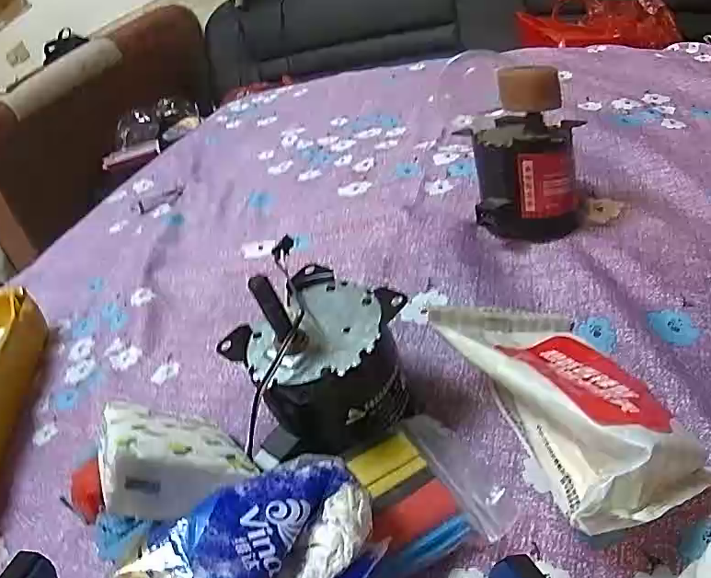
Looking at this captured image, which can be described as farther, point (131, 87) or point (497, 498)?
point (131, 87)

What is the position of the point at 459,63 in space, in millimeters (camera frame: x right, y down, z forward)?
(128, -269, 629)

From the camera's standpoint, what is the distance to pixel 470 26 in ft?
4.333

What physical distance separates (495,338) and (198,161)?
1.603 feet

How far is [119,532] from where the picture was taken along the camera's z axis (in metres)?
0.193

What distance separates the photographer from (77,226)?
58.2 centimetres

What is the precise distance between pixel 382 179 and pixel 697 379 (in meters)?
0.279

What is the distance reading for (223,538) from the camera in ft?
0.498

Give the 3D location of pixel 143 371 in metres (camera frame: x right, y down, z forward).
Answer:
(-0.129, 0.048, 0.325)

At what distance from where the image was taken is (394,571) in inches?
6.62

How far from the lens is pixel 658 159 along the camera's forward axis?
35.2cm

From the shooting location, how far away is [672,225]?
291mm

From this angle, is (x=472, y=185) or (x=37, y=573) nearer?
(x=37, y=573)

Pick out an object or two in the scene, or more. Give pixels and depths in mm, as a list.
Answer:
- white tissue pack [160, 457]: 173 mm
- cork [529, 88]: 279 mm
- black motor [326, 361]: 207 mm
- white wet-wipe pouch [592, 416]: 161 mm

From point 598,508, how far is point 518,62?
21.82 inches

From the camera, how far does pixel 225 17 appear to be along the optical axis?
5.326ft

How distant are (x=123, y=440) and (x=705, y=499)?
20.9cm

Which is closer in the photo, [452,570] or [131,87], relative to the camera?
[452,570]
